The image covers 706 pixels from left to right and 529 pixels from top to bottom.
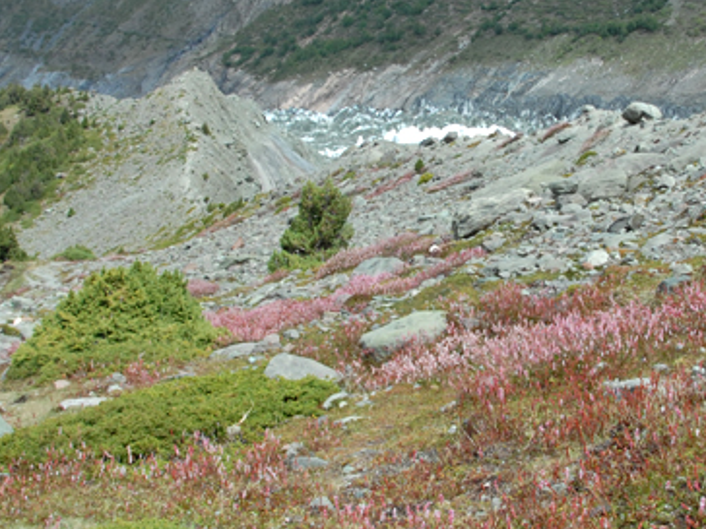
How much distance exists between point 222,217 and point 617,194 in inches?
973

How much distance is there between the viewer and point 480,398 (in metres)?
6.49

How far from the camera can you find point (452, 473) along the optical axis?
5.30m

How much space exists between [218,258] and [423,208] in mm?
6864

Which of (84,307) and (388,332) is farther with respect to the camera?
(84,307)

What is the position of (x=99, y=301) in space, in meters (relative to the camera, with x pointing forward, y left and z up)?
(13.32, 3.85, -0.52)

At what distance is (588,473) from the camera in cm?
439

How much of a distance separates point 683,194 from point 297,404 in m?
9.66

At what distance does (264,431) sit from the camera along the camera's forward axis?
24.8 ft

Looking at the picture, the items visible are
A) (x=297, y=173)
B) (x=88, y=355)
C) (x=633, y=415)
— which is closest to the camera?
(x=633, y=415)

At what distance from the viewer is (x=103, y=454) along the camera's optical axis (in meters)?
7.33

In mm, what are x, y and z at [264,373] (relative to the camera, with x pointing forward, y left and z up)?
(9218, 922, -1176)

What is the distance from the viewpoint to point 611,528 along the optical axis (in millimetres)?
3781

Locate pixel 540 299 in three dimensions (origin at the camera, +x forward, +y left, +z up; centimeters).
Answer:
(956, -230, -43)

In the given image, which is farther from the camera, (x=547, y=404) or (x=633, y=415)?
(x=547, y=404)

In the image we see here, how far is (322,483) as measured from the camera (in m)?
5.87

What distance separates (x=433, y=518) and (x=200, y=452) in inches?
116

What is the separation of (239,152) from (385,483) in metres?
50.1

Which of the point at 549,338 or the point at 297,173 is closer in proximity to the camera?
the point at 549,338

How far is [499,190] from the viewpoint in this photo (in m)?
19.8

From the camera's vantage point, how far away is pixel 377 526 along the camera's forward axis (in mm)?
4729

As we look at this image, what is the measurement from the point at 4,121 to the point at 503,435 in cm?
6038

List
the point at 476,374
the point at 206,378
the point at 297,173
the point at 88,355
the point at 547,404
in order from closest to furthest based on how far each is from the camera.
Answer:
the point at 547,404
the point at 476,374
the point at 206,378
the point at 88,355
the point at 297,173
